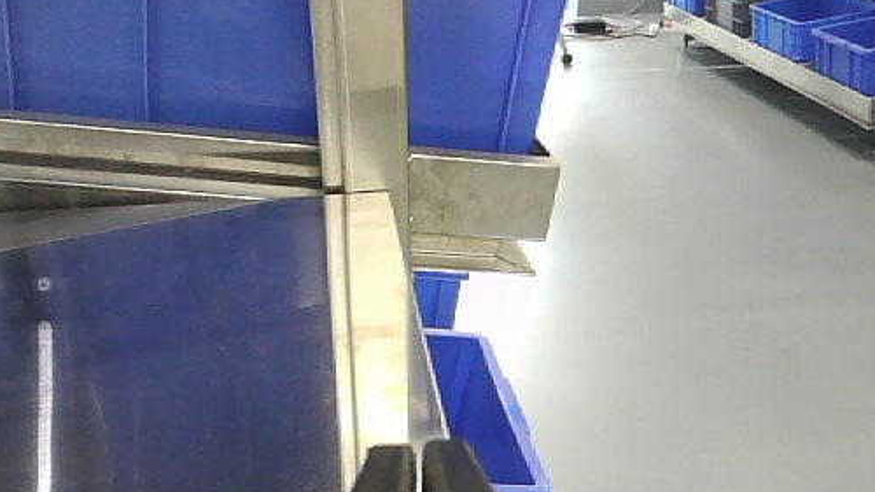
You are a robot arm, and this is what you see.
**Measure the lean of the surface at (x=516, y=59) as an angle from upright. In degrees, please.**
3

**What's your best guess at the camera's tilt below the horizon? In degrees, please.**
23

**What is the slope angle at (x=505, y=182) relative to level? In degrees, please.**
89

